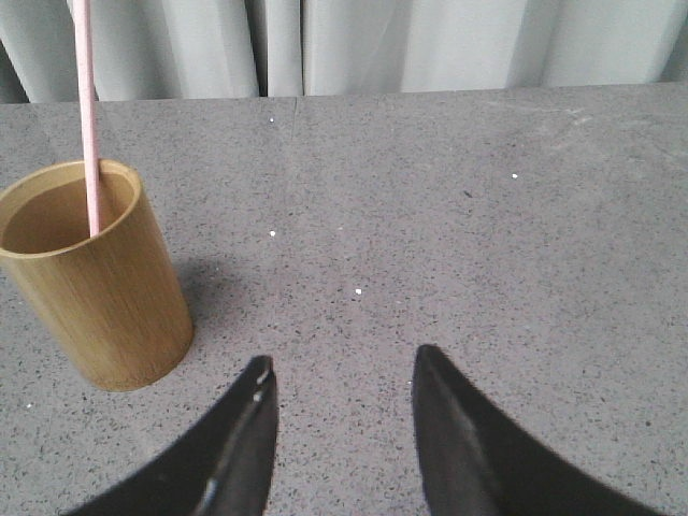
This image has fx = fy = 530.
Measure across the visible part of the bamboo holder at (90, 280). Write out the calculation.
Physical size ≈ 14.7 cm
Edge pixels: (49, 167), (135, 390)
Size in the image = √((135 - 49)² + (390 - 167)²) = 239 px
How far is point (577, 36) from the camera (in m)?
0.612
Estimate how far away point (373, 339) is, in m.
0.372
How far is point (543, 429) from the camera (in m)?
0.322
